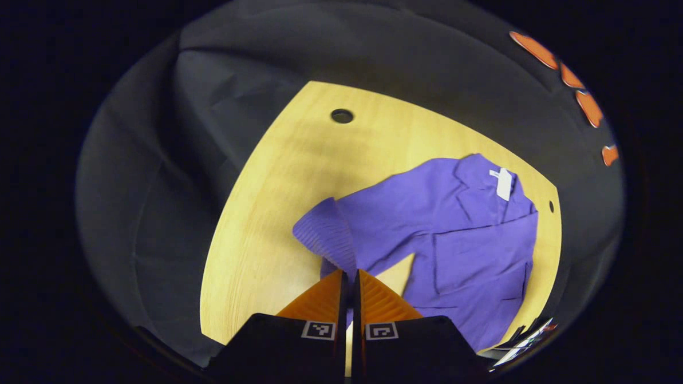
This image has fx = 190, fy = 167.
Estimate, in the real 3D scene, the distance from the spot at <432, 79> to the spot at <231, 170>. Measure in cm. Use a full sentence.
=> Measured point to point, the spot at <432, 79> and the spot at <231, 170> are 82.7 centimetres apart.
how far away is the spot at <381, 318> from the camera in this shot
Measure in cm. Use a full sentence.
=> The camera's distance to the spot at <381, 318> comes out to 7.1 centimetres.
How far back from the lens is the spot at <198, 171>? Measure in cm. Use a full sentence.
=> Relative to the camera, the spot at <198, 171> sits at a depth of 53.9 centimetres.
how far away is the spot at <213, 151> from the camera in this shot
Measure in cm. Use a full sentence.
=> The photo places the spot at <213, 151> at a depth of 59.5 centimetres.
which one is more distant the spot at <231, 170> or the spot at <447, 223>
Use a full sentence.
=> Between the spot at <231, 170> and the spot at <447, 223>, the greater distance from the camera belongs to the spot at <231, 170>.
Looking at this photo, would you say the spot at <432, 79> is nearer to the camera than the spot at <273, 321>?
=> no
